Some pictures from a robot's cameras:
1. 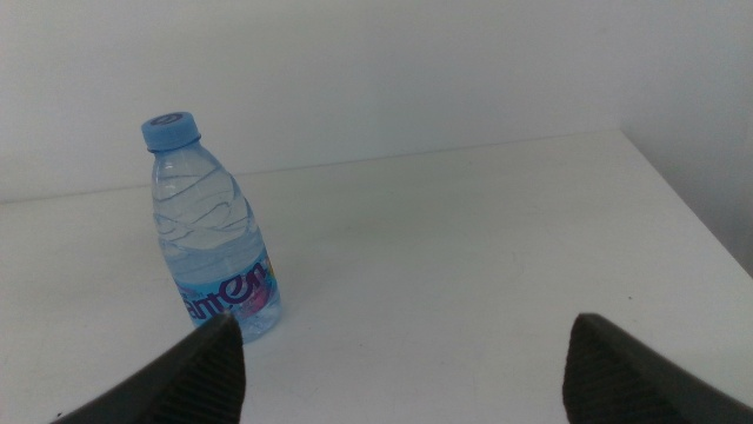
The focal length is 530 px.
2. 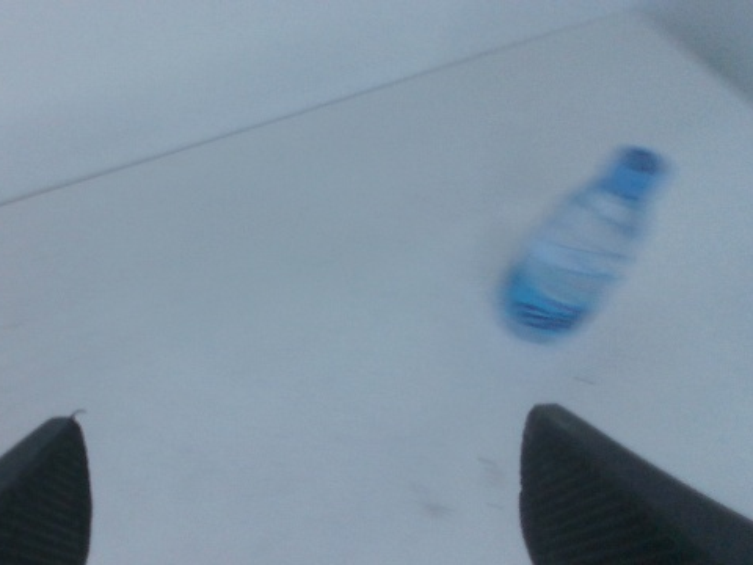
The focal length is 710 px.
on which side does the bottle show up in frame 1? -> left
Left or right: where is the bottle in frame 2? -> right
